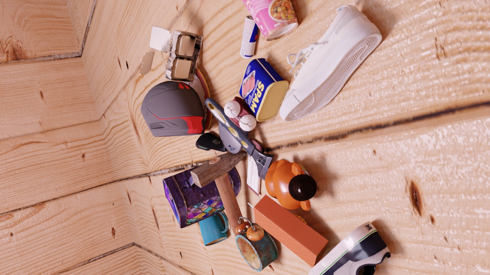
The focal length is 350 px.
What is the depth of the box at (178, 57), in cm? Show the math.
Opposite edges: (142, 59), (196, 70)
Physical span ≈ 15.8 cm
Span in pixels = sqrt((196 - 142)^2 + (70 - 59)^2) = 55 px
Distance from the camera = focal length * physical span / span in pixels = 350 * 15.8 / 55 = 100.5 cm
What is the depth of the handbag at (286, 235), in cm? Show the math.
Opposite edges: (256, 203), (322, 255)
Physical span ≈ 19.2 cm
Span in pixels = sqrt((322 - 256)^2 + (255 - 203)^2) = 84 px
Distance from the camera = focal length * physical span / span in pixels = 350 * 19.2 / 84 = 80.0 cm
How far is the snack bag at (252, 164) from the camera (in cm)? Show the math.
Opposite edges: (256, 141), (253, 192)
Physical span ≈ 13.7 cm
Span in pixels = sqrt((256 - 253)^2 + (192 - 141)^2) = 51 px
Distance from the camera = focal length * physical span / span in pixels = 350 * 13.7 / 51 = 94.0 cm
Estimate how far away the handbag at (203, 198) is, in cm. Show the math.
Opposite edges: (170, 204), (239, 177)
Physical span ≈ 22.6 cm
Span in pixels = sqrt((239 - 170)^2 + (204 - 177)^2) = 74 px
Distance from the camera = focal length * physical span / span in pixels = 350 * 22.6 / 74 = 106.9 cm
